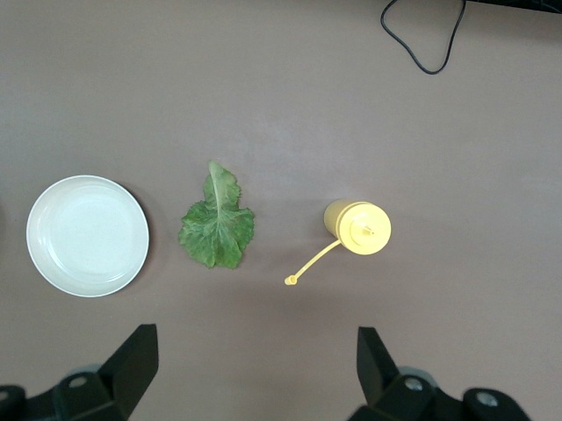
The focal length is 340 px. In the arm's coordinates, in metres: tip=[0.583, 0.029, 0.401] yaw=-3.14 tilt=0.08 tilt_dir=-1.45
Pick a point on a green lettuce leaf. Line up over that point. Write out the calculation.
Green lettuce leaf: at (215, 234)
Going straight down, the gripper lands at: (276, 240)
Gap right in the picture ~ -0.099 m
Gap up in the picture ~ 0.011 m
Picture right, in the arm's axes = (cos(yaw), sin(yaw)) = (cos(-3.14), sin(-3.14)) = (-1.000, -0.002)
Picture up, in the arm's axes = (-sin(yaw), cos(yaw)) = (0.002, -1.000)
Move = gap right * picture right + gap up * picture up = -0.099 * (-1.000, -0.002) + 0.011 * (0.002, -1.000) = (0.099, -0.011) m
Target = tip + move = (0.583, 0.029) + (0.099, -0.011) = (0.682, 0.018) m
Length of the move = sqrt(0.099**2 + (-0.011)**2) = 0.100 m
Lined up to begin with (within 0.02 m)? 0.100 >= 0.02, so no
